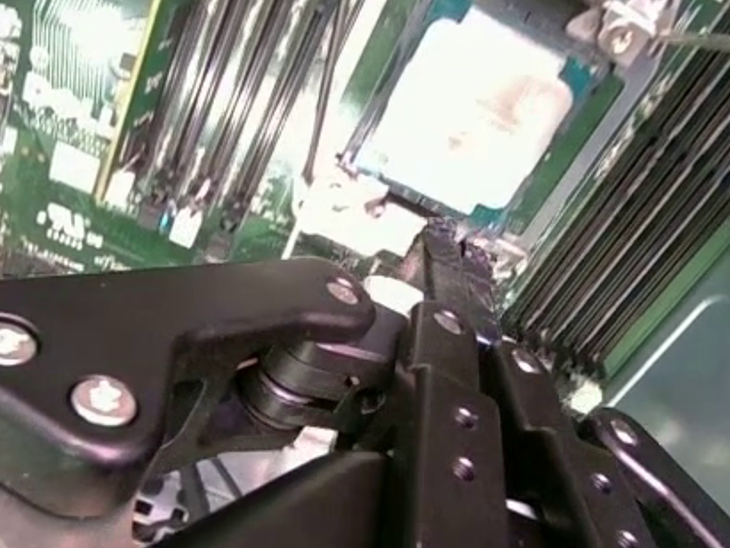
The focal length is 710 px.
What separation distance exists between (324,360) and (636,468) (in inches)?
2.02

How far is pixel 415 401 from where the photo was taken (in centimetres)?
9.1

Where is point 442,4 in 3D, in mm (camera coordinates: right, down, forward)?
(19, -66, 179)

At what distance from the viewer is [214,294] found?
97 millimetres

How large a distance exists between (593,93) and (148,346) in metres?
0.15

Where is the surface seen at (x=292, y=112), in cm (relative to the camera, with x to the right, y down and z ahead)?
(-2.0, -4.4, 19.9)

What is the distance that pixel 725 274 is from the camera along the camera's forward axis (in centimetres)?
21.0

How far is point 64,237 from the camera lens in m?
0.23

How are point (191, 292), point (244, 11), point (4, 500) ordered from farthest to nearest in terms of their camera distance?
point (244, 11)
point (191, 292)
point (4, 500)

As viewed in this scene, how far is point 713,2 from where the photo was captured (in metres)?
0.18

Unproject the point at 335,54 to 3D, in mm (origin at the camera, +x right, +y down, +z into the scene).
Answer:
(-8, -57, 190)

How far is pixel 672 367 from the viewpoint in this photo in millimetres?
215

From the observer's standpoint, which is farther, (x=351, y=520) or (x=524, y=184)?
(x=524, y=184)

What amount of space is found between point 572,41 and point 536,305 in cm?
8.1

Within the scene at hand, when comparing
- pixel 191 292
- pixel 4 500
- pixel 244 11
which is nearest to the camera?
pixel 4 500

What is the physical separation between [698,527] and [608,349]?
135 mm

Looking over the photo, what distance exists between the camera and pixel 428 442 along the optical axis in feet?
0.27

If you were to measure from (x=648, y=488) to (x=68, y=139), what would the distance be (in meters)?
0.18

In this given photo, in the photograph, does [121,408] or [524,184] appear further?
[524,184]

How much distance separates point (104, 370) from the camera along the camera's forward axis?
0.243 feet

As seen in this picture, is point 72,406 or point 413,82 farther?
point 413,82

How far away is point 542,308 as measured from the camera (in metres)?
0.23

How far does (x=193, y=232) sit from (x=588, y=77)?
114 mm
